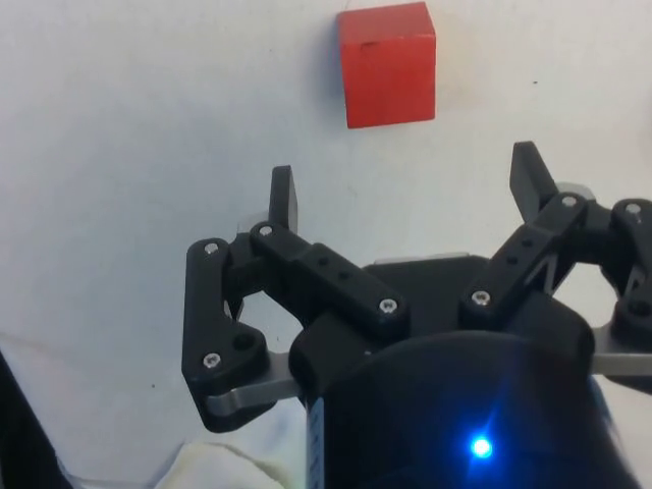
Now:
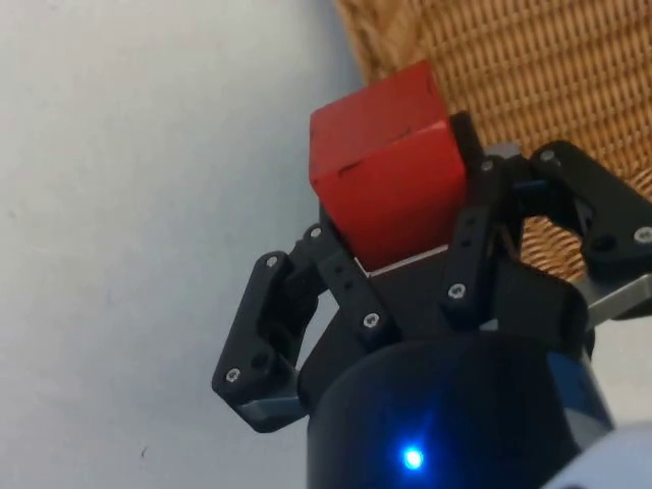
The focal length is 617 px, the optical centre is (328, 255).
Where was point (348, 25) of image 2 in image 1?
out of view
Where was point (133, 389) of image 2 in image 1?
[296, 145]
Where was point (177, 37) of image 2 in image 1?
out of view
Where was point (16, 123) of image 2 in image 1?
out of view
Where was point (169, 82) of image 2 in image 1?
out of view
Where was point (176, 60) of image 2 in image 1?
out of view
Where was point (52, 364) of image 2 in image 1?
[229, 71]
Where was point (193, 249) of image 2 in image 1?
out of view
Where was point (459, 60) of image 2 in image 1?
out of view
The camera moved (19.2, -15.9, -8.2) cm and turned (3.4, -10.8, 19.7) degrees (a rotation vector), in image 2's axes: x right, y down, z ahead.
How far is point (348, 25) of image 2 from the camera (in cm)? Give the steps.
Match in image 1: out of view, so can't triangulate
Estimated depth ≈ 28.8 cm
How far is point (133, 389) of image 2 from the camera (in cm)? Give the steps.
Match in image 1: (296, 145)
Lens distortion: small
Without the rotation = (296, 145) rotated by (-3.4, 10.8, -19.7) degrees = (381, 179)
Disparity in x = 381 − 133 = 248 px
Pixels from centre = 381 − 328 = 53 px
Depth = (focal length × move right − pixels from centre × move ahead) / disparity = (617 × 19.2 − 53 × (-8.2)) / 248 = (11846.4 − (-434.6)) / 248 = 12281 / 248 = 49.5 cm
